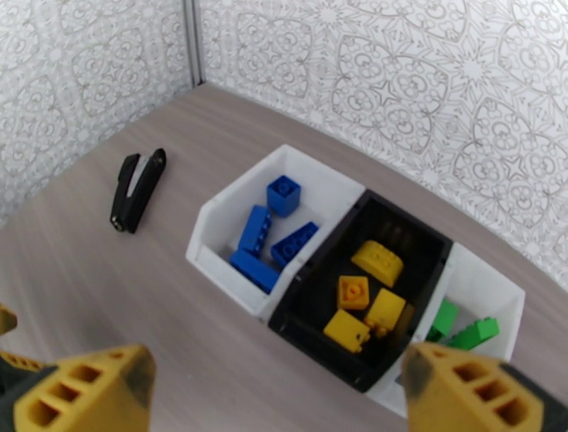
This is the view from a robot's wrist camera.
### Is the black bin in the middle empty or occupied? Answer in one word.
Occupied

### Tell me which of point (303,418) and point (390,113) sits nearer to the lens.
That would be point (303,418).

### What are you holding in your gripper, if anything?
I am not holding anything in my gripper.

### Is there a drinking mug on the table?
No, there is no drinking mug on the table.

